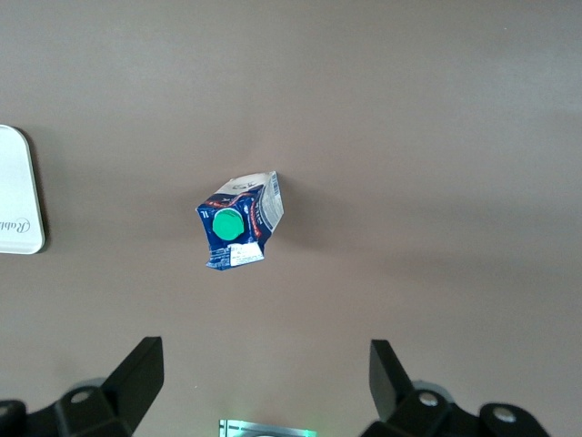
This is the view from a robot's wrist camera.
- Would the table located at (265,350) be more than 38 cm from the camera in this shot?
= Yes
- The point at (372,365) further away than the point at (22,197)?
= No
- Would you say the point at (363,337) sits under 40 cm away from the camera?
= No
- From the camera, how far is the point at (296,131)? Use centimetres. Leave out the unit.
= 52.7
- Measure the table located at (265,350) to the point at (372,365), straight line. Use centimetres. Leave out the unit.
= 53.9
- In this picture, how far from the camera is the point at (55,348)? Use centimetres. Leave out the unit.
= 67.8
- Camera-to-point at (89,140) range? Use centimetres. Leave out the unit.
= 55.6
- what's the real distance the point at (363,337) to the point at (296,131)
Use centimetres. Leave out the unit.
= 37.0
